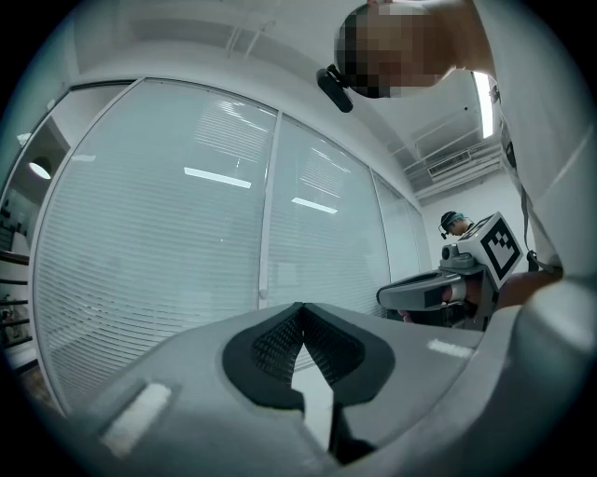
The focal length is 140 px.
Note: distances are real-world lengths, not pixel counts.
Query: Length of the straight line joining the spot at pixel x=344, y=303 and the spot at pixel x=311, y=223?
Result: About 0.507m
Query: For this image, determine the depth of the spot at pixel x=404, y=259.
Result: About 1.374m
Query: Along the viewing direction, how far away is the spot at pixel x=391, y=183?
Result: About 1.727m
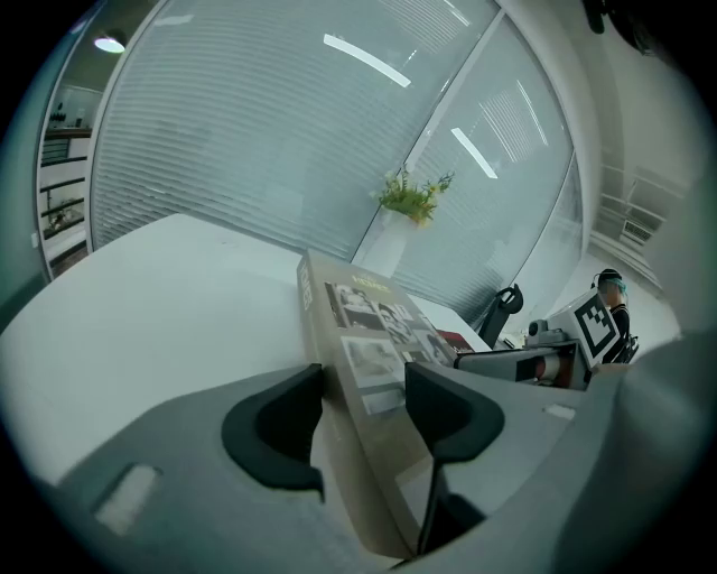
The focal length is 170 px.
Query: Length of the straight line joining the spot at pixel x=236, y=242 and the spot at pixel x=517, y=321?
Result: About 2.295m
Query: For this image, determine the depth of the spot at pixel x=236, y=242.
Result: About 0.366m
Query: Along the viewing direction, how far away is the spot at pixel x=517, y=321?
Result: About 1.410m
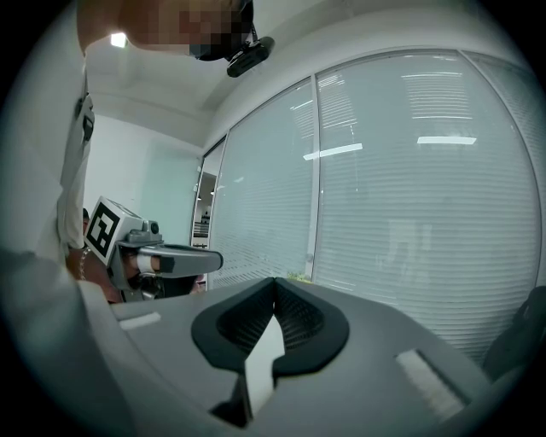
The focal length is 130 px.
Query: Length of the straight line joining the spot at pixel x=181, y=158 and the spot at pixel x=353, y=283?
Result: About 2.611m
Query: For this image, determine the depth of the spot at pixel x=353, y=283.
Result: About 0.413m
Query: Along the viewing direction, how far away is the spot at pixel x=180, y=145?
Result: About 1.768m
